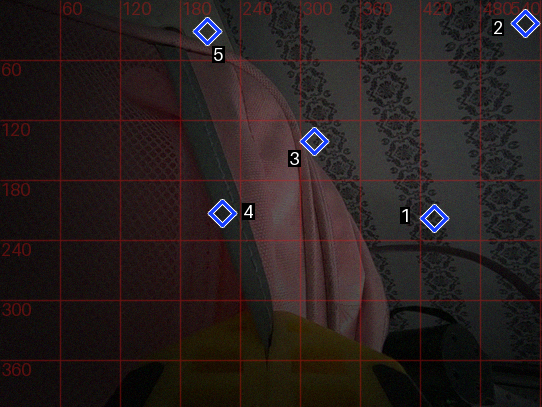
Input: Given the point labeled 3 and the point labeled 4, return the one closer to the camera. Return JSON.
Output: {"value": "point labeled 4"}
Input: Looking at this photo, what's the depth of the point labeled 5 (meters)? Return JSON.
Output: {"value_m": 0.54}
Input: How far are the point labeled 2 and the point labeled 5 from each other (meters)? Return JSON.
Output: {"value_m": 0.47}
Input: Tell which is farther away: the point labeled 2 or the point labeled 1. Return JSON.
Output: {"value": "point labeled 1"}
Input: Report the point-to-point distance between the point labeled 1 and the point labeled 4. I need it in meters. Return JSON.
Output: {"value_m": 0.66}
